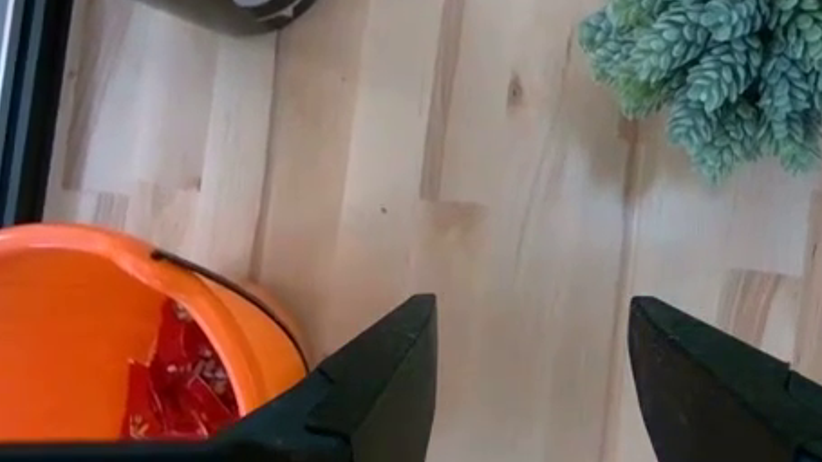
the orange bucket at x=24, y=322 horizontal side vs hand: left
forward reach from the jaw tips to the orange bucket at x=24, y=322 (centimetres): 12.8
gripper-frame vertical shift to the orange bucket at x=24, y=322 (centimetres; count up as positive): -7.5
